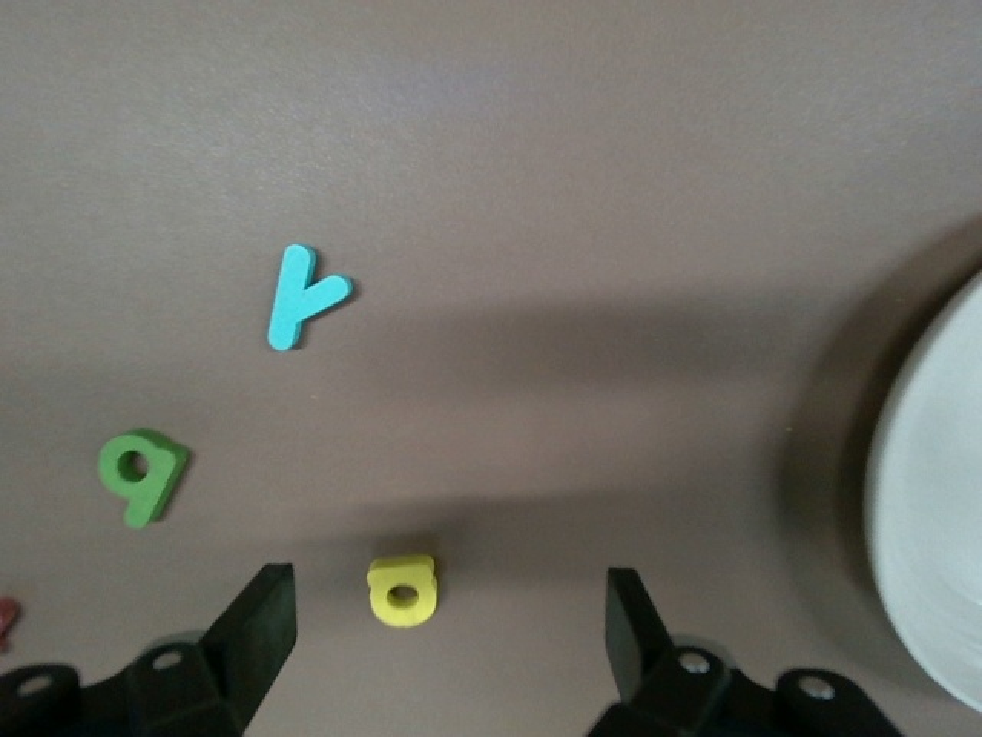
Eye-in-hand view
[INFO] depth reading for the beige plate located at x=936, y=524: 0.212 metres
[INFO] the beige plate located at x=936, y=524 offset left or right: right by 0.171 metres
